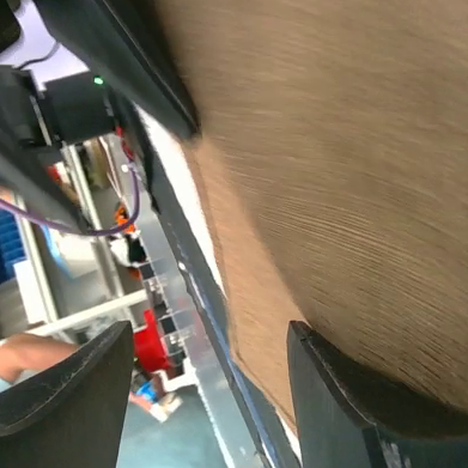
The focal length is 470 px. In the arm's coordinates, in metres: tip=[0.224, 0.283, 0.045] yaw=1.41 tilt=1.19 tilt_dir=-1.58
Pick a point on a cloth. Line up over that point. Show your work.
Cloth: at (399, 156)
Spot straight below the gripper: (294, 298)
Gap right in the picture ≈ 0.017 m
Gap up in the picture ≈ 0.079 m
Picture right, in the arm's axes = (cos(yaw), sin(yaw)) = (cos(1.41), sin(1.41)) = (0.160, 0.987)
Picture up, in the arm's axes = (-sin(yaw), cos(yaw)) = (-0.987, 0.160)
Move = gap right · picture right + gap up · picture up = 0.017 · (0.160, 0.987) + 0.079 · (-0.987, 0.160) = (-0.075, 0.029) m
Goal = tip + move = (0.224, 0.283) + (-0.075, 0.029) = (0.149, 0.312) m
Distance to move = √((-0.075)² + 0.029²) = 0.080 m
Lined up already (within 0.02 m)? 0.080 ≥ 0.02, so no
